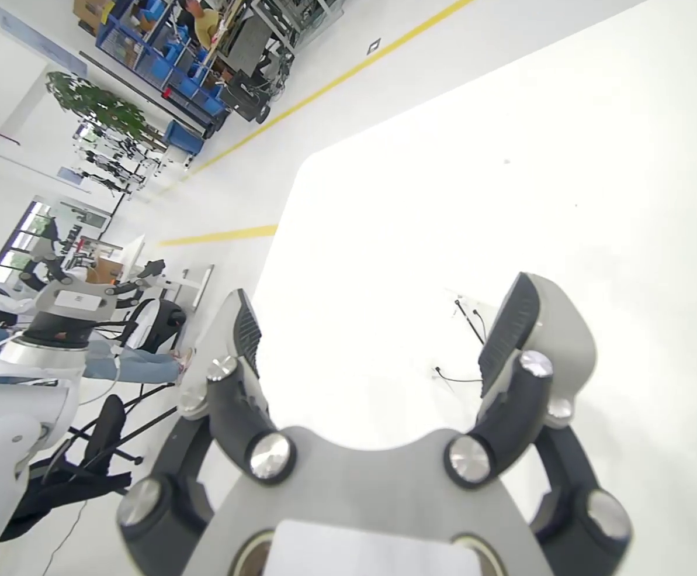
distance camera the spot at x=221, y=234
9.6 ft.
Give me the direct distance from the spot at x=156, y=146 to the spot at x=407, y=143.
19.0 ft.
What's the camera depth reading for the spot at x=512, y=56?
3.7 ft.
Guess how far the spot at x=407, y=143 is from the lens.
1.4 ft.
Identify whichever of the spot at x=271, y=41 and the spot at x=156, y=146 lies farther from the camera.
The spot at x=156, y=146.
distance the spot at x=271, y=41 and the spot at x=221, y=234
8.5 ft.
